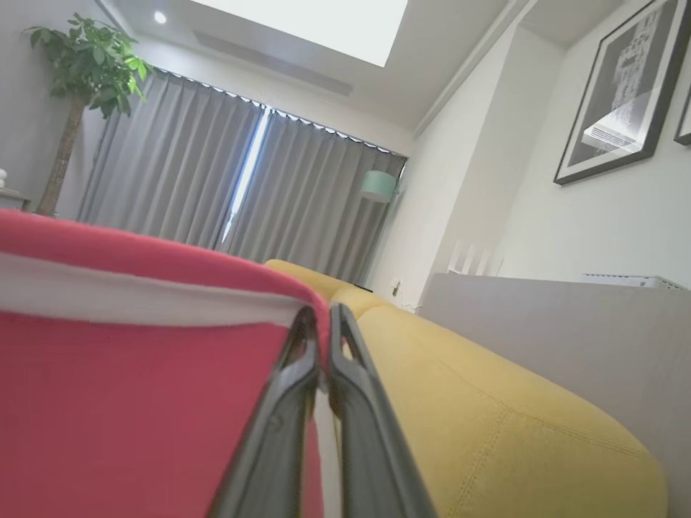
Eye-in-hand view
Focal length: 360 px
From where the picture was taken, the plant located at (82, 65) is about 2.54 meters away.
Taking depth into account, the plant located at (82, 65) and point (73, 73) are 0.09 meters apart.
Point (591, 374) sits 0.67 meters from the camera.
